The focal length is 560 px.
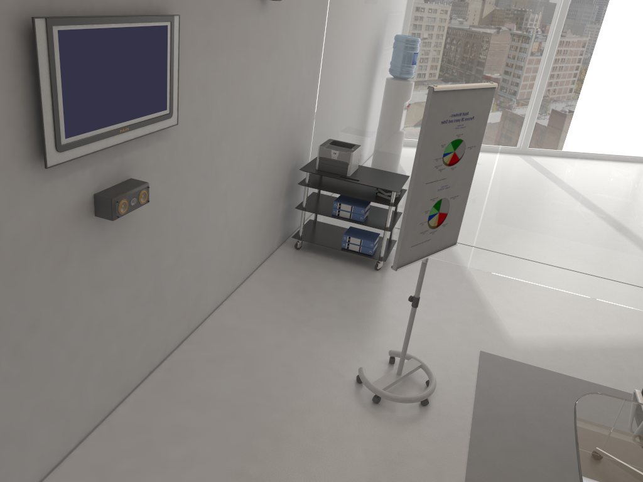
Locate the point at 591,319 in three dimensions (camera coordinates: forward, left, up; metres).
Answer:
(5.15, -2.50, -0.72)

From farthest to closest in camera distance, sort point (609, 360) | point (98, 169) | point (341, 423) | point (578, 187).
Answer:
1. point (578, 187)
2. point (609, 360)
3. point (341, 423)
4. point (98, 169)

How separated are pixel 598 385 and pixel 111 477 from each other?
3.46m

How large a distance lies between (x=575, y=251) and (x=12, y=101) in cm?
496

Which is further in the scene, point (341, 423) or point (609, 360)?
point (609, 360)

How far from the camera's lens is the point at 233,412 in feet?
11.4

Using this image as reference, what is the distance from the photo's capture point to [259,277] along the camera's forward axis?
16.7 feet

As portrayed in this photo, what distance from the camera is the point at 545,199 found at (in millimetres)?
5334

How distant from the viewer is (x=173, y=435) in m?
3.26

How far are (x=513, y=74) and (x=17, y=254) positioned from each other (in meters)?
4.32

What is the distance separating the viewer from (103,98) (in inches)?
99.9

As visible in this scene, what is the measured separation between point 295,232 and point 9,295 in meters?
3.87

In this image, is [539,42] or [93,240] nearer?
[93,240]

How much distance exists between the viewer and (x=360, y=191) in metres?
5.43

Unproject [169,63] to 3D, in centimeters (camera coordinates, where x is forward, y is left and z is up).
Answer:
(297, 81, 95)

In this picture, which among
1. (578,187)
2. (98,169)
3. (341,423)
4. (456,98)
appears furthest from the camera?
(578,187)

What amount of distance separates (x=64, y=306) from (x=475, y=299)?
369 cm

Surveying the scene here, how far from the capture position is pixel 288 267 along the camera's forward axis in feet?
17.5

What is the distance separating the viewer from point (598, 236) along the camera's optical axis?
5304 mm

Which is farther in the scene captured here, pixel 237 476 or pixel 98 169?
pixel 237 476

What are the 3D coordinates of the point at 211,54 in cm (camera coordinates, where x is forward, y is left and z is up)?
(348, 68, 117)

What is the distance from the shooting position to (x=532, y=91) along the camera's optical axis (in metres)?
5.02

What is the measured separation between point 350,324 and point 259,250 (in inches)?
46.7
